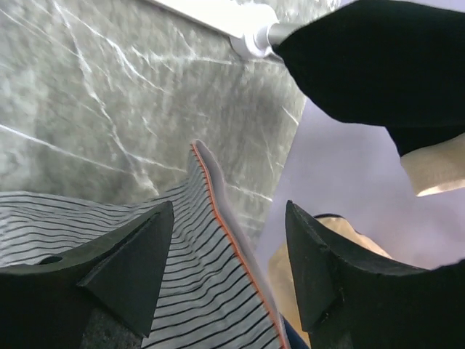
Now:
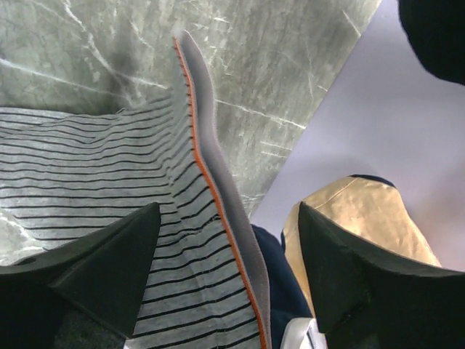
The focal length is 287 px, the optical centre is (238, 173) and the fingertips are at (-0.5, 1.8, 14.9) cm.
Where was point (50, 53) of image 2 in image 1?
[84, 139]
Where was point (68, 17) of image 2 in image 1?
[102, 114]
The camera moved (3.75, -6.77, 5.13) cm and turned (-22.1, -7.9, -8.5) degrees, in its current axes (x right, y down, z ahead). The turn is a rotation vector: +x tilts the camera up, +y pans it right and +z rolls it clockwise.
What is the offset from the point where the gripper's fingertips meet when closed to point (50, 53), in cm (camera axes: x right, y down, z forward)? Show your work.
Same point in image 1: (84, 139)
Lens distortion: small
Corrected for the turn = (84, 139) rotated by (22.1, 7.9, 8.5) degrees = (130, -1)
Disparity in x = 130 - 50 = 80 px
Pixels from centre = 130 - 238 = -108 px
Depth = (focal length · move right - pixels from centre · move ahead) / disparity = (287 · 3.75 - (-108) · 5.13) / 80 = (1076.25 - (-554.04)) / 80 = 1630.29 / 80 = 20.4 cm
Right of the camera ≈ -13.6 cm
Down from the camera ≈ -8.7 cm
From the fingertips = (right, down, depth) - fingertips = (-13.6, -8.7, 20.4) - (-0.5, 1.8, 14.9) = (-13.1, -10.5, 5.5) cm
If I closed now, would that point be between the fingertips? no
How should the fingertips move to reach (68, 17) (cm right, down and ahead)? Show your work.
Same point in image 1: (102, 114)
Lens distortion: small
Corrected for the turn = (102, 114) rotated by (22.1, 7.9, 8.5) degrees = (148, -31)
Disparity in x = 148 - 68 = 80 px
Pixels from centre = 148 - 238 = -90 px
Depth = (focal length · move right - pixels from centre · move ahead) / disparity = (287 · 3.75 - (-90) · 5.13) / 80 = (1076.25 - (-461.7)) / 80 = 1537.95 / 80 = 19.2 cm
Right of the camera ≈ -11.5 cm
Down from the camera ≈ -10.6 cm
From the fingertips = (right, down, depth) - fingertips = (-11.5, -10.6, 19.2) - (-0.5, 1.8, 14.9) = (-11.0, -12.4, 4.3) cm
If I closed now, would that point be between the fingertips? no
